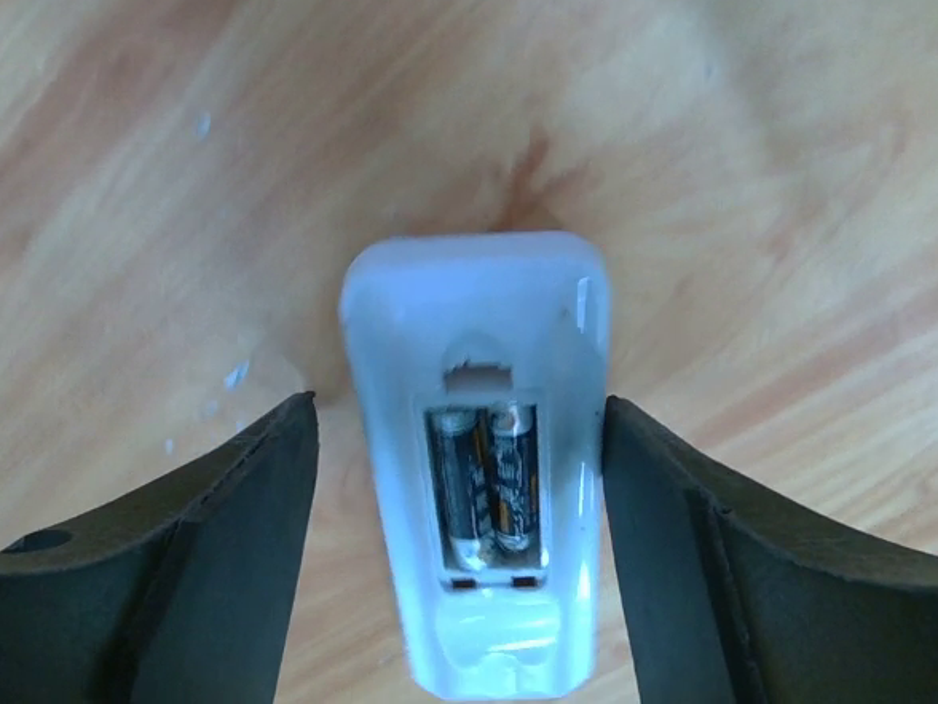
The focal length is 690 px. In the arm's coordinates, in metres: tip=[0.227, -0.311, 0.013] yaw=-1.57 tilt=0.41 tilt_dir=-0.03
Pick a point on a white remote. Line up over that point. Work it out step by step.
White remote: pixel (474, 465)
Going straight down, the gripper lands at: (459, 408)
Offset right in the picture ≈ 0.003 m
Offset up in the picture ≈ -0.003 m
Picture right, in the arm's axes = (cos(yaw), sin(yaw)) = (cos(-1.57), sin(-1.57)) = (0.001, -1.000)
Picture up, in the arm's axes = (-sin(yaw), cos(yaw)) = (1.000, 0.001)
Move = offset right × picture right + offset up × picture up = 0.003 × (0.001, -1.000) + (-0.003) × (1.000, 0.001) = (-0.003, -0.003) m
Target = tip + move = (0.227, -0.311) + (-0.003, -0.003) = (0.224, -0.314) m
Length of the move = √((-0.003)² + (-0.003)²) = 0.004 m
Already lined up (within 0.02 m)? 0.004 < 0.02, so yes
